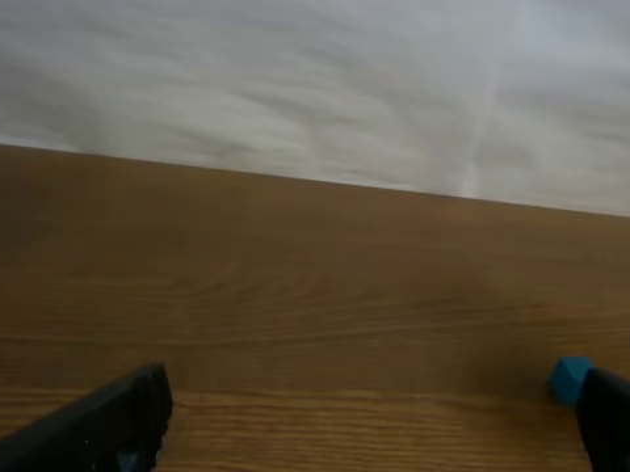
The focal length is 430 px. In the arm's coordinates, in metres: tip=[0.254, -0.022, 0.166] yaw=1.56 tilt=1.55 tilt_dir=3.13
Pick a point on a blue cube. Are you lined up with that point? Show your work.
Blue cube: pixel (568, 380)
Going straight down, the gripper lands: below the image
Offset right in the image ≈ 0.178 m
Offset up in the image ≈ 0.189 m
Image right, in the arm's axes = (cos(yaw), sin(yaw)) = (cos(1.56), sin(1.56)) = (0.011, 1.000)
Image up, in the arm's axes = (-sin(yaw), cos(yaw)) = (-1.000, 0.011)
Move = offset right × image right + offset up × image up = 0.178 × (0.011, 1.000) + 0.189 × (-1.000, 0.011) = (-0.187, 0.180) m
Goal = tip + move = (0.254, -0.022) + (-0.187, 0.180) = (0.067, 0.158) m
Distance to move = √((-0.187)² + 0.180²) = 0.260 m
Lined up (within 0.02 m)? 0.260 ≥ 0.02, so no
